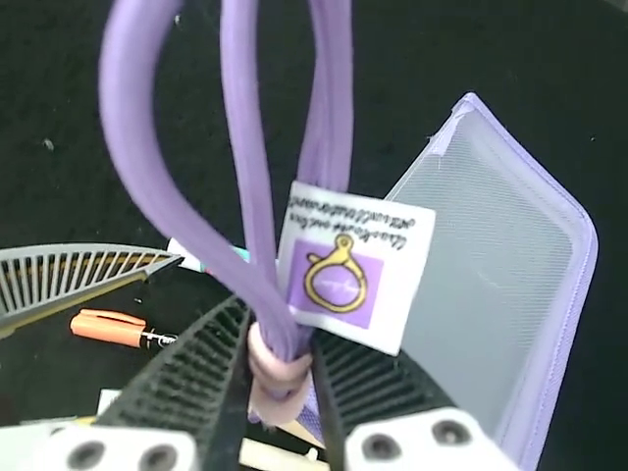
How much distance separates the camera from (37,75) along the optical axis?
31.2 cm

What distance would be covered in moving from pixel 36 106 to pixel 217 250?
0.954 ft

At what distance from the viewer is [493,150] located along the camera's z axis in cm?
30.4

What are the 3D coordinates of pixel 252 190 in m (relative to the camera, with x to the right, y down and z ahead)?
(-0.011, -0.008, 0.089)

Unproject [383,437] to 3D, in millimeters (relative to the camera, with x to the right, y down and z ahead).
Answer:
(13, 36, 77)

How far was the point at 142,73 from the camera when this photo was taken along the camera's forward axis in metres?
0.065

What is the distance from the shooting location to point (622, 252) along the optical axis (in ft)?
0.936

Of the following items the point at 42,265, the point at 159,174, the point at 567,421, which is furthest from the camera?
the point at 567,421

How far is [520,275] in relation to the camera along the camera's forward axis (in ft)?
0.917

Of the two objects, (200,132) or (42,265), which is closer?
(42,265)

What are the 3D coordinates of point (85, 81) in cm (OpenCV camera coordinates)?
(-15.5, -10.3, 31.2)

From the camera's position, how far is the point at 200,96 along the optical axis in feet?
1.023

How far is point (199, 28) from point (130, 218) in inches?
5.93

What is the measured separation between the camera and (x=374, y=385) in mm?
90

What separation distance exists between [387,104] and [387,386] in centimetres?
25.6

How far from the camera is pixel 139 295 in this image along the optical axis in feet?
0.888

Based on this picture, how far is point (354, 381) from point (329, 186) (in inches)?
1.60

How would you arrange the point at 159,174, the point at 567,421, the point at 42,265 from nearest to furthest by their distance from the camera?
the point at 159,174 → the point at 42,265 → the point at 567,421

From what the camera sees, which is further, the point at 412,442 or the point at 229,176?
the point at 229,176

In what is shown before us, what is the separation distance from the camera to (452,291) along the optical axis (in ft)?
0.905

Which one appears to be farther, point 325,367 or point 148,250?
point 148,250

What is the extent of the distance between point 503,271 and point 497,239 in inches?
0.81
